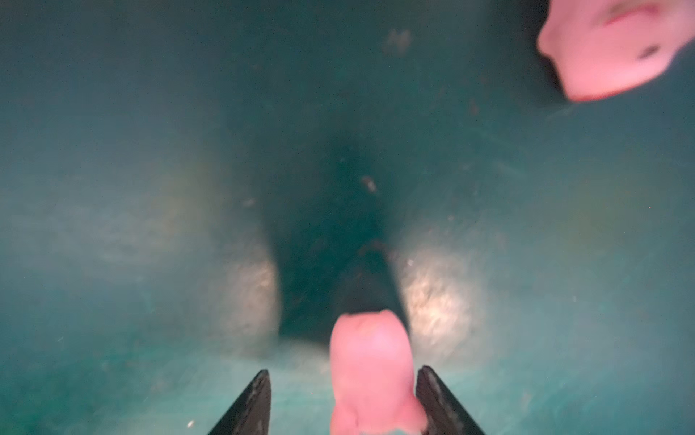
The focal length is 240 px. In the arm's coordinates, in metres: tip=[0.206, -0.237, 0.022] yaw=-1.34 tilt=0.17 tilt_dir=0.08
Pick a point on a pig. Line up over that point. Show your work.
Pig: at (371, 377)
Going straight down, the gripper lands at: (343, 374)
Error right in the image ≈ 0.009 m
Error up in the image ≈ 0.007 m
Image right, in the arm's axes = (cos(yaw), sin(yaw)) = (cos(-1.34), sin(-1.34)) = (0.229, -0.973)
Image up, in the arm's axes = (-sin(yaw), cos(yaw)) = (0.973, 0.229)
Move = error right * image right + error up * image up = 0.009 * (0.229, -0.973) + 0.007 * (0.973, 0.229) = (0.009, -0.007) m
New position = tip + move = (0.206, -0.237) + (0.009, -0.007) = (0.215, -0.244) m
Length of the move = sqrt(0.009^2 + (-0.007)^2) = 0.011 m
Lined up before the move (within 0.02 m)? 0.011 < 0.02, so yes
